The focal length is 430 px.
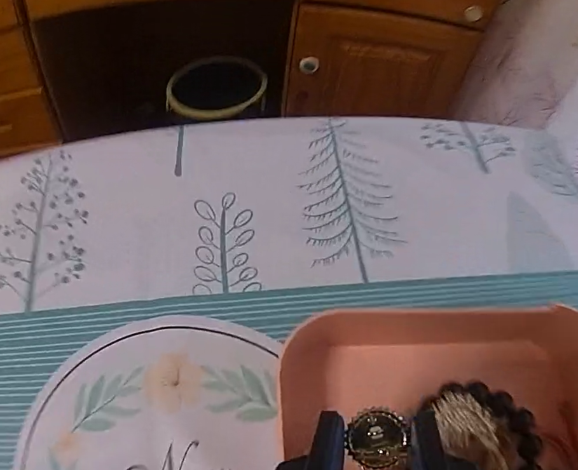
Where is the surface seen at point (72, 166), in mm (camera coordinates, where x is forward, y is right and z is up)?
(289, -162, 55)

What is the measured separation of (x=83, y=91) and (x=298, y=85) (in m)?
0.488

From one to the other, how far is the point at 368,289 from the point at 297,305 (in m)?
0.043

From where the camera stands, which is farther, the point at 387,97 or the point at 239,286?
the point at 387,97

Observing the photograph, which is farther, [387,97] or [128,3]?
[387,97]

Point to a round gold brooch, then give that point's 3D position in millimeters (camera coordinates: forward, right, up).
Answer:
(377, 440), at (118, 25, -62)

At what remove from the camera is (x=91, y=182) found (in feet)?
0.924

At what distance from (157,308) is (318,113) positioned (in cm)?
70.0

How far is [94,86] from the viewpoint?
0.865 metres

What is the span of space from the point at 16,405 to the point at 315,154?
9.91 inches

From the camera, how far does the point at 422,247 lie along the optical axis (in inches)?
10.41

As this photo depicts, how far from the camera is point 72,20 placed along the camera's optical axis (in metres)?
0.655

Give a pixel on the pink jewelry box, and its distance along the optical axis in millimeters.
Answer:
(461, 330), 210 millimeters

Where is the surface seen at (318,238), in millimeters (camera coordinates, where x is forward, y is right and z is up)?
(262, 18, -2)

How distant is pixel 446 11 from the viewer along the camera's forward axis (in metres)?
0.649

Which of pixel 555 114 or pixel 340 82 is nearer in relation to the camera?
pixel 555 114

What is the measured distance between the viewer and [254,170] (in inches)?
11.44

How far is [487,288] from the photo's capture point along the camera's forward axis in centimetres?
25.0

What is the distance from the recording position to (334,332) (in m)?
0.204
